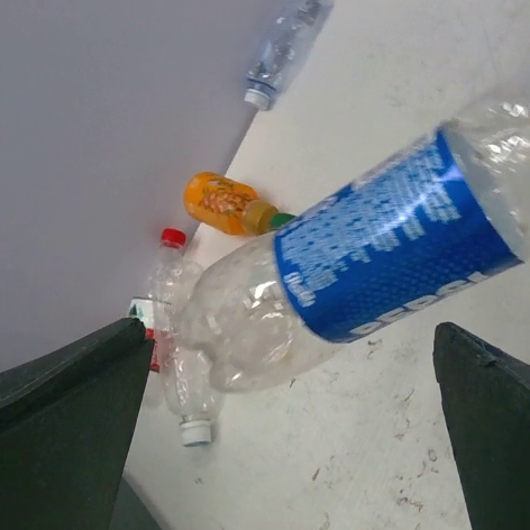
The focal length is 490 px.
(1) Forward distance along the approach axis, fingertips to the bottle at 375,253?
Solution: 1.0 inches more.
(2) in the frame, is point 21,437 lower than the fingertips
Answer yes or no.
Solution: Yes.
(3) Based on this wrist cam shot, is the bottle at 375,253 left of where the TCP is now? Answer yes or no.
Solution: No.
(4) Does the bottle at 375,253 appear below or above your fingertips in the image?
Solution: The bottle at 375,253 appears above the fingertips in the image.
